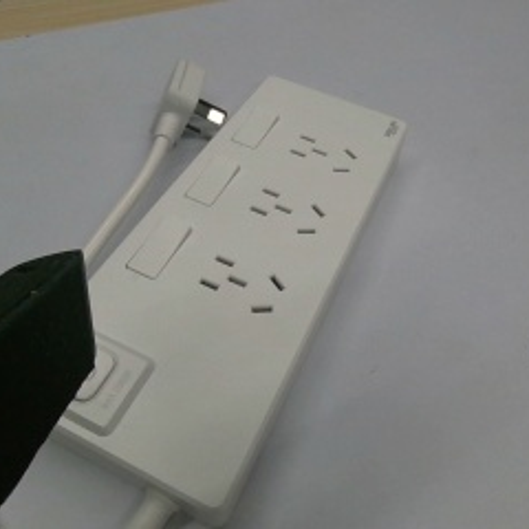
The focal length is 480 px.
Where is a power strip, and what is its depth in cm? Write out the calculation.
Pixel: (210, 287)
Edges: (127, 240), (313, 327)
Apparent size = sqrt((313 - 127)^2 + (327 - 240)^2) = 205 px
True size: about 8.4 cm
Distance = focal length * true size / apparent size = 480 * 8.4 / 205 = 19.7 cm
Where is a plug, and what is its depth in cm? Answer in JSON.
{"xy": [188, 113], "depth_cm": 25.0}
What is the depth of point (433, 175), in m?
0.269
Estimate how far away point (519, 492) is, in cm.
17.5
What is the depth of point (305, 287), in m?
0.192
